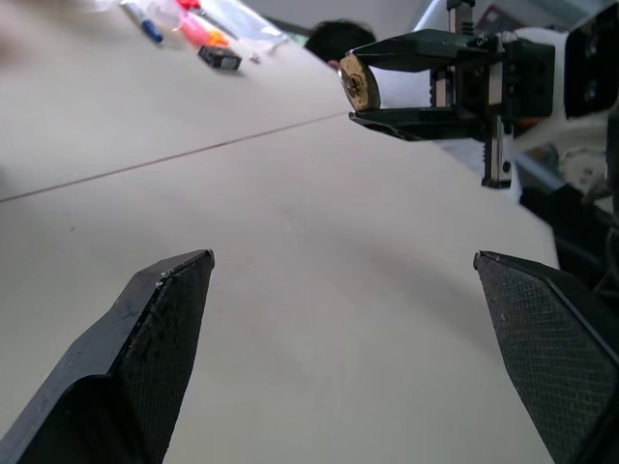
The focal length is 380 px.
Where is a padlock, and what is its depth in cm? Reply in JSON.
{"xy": [361, 82], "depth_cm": 18.0}
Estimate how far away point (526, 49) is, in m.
0.19
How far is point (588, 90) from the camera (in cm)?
18.9
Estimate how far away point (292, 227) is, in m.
0.32
